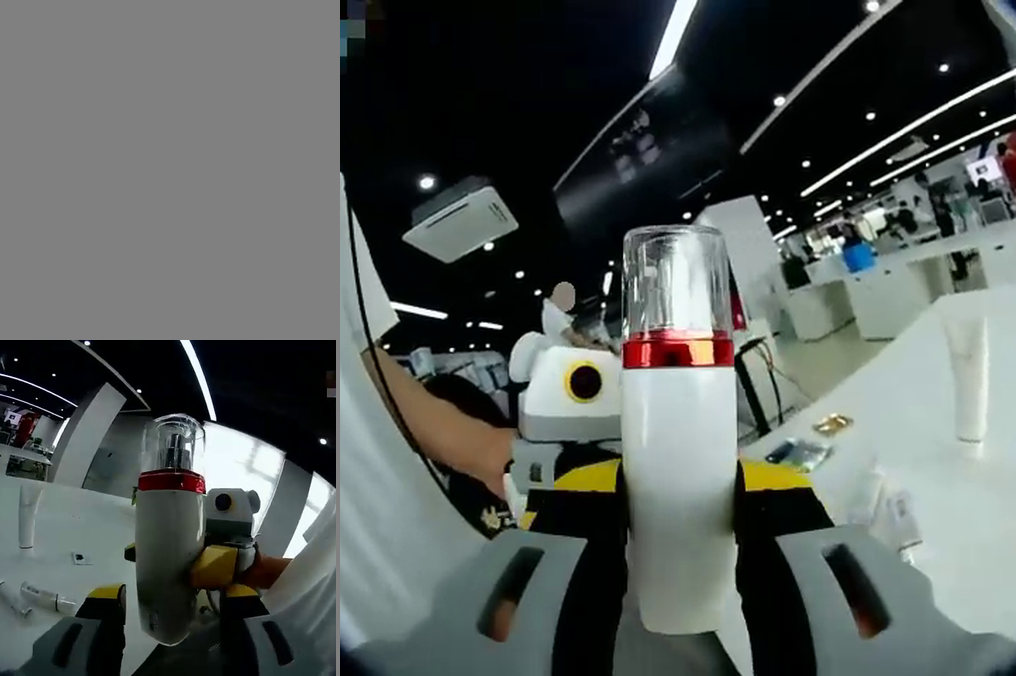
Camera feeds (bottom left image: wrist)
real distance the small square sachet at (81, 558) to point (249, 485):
2519 mm
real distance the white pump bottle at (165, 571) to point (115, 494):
3137 mm
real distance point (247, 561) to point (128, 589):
340 mm
